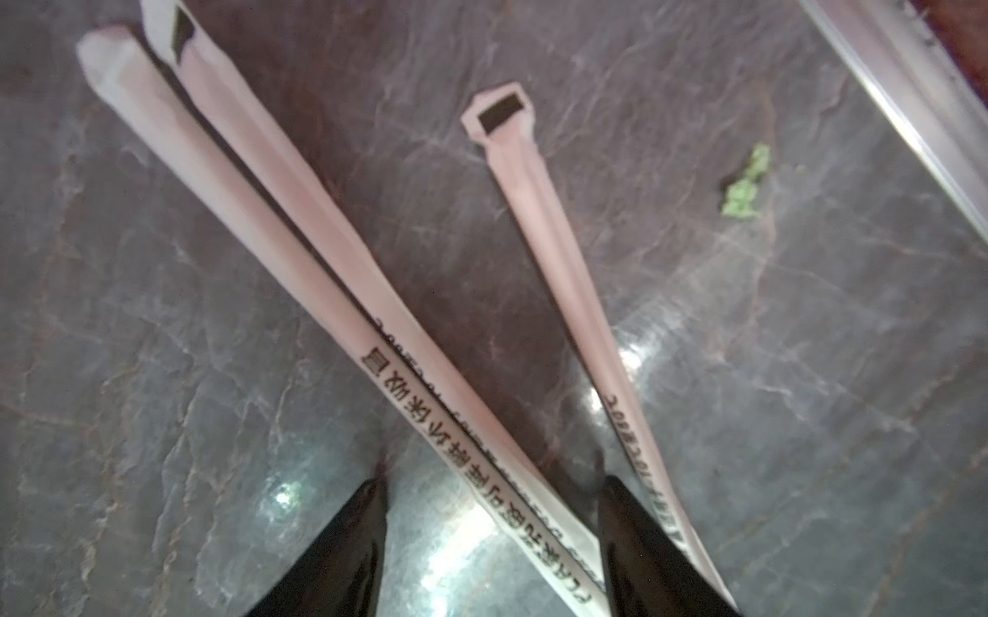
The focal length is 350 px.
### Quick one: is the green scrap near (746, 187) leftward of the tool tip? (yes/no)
No.

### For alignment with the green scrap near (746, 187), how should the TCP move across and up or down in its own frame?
62 mm right and 74 mm up.

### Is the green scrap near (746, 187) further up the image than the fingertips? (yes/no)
Yes.

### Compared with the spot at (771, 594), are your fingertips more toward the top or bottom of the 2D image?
Top.

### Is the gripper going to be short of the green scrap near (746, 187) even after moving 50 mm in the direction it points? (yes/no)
No.

